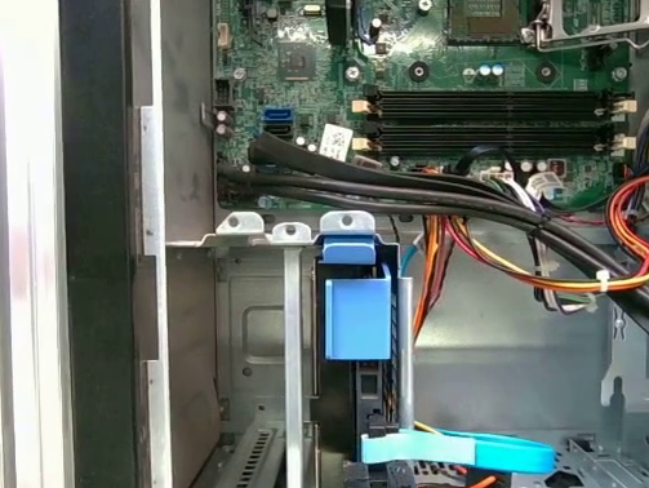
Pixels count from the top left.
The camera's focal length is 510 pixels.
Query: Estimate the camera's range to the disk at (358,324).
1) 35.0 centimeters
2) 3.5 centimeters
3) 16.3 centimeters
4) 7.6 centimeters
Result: 3)
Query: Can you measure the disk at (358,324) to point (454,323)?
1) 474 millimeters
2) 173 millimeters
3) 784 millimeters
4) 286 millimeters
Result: 2)
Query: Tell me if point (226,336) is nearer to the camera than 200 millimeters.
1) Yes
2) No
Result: 2)
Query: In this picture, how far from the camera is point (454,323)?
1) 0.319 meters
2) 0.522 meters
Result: 1)
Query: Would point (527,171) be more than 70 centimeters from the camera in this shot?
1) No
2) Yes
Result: 1)
